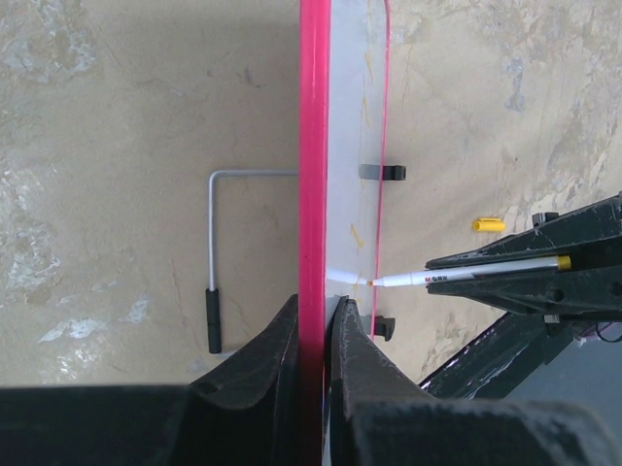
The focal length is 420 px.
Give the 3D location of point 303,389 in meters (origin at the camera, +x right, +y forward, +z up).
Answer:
(-0.002, 0.103, -0.039)

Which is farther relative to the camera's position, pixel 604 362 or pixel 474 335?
pixel 604 362

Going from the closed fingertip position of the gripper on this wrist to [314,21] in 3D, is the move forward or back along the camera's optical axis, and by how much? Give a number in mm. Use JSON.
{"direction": "back", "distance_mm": 63}

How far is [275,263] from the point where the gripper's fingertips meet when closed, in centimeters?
21.3

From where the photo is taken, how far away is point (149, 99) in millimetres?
292

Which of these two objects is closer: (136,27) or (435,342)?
(136,27)

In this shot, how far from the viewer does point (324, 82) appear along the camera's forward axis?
8.9cm

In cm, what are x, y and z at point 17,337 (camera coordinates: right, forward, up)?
(-19.4, 28.9, -6.9)

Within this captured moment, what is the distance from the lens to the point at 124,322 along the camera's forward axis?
1.038 ft

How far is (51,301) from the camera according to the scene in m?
0.293

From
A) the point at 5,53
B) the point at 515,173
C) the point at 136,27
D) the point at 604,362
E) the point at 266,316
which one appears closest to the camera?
the point at 5,53

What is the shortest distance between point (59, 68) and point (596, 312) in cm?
36.1

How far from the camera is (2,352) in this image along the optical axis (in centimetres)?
28.7

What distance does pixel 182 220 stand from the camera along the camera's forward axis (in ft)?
1.044

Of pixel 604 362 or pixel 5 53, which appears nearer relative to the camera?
pixel 5 53

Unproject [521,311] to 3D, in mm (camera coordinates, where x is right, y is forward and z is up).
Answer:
(149, 284, -55)

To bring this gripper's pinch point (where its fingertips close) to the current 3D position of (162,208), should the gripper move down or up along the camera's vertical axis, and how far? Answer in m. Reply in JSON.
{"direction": "up", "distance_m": 0.043}

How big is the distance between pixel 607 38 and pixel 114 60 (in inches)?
21.83

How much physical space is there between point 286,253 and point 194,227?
8.0 centimetres

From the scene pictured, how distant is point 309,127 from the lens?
91 millimetres

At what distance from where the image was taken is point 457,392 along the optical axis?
19.58 inches

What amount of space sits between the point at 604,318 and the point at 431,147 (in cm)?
22.5

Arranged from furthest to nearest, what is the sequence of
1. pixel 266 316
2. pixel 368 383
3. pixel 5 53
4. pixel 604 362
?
pixel 604 362, pixel 266 316, pixel 5 53, pixel 368 383

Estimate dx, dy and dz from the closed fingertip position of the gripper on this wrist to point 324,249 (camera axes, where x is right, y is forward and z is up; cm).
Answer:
(0.0, -5.0, 2.2)

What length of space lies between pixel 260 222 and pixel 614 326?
2.059 ft

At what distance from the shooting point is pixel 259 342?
0.101m

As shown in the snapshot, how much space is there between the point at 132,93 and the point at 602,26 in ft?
1.756
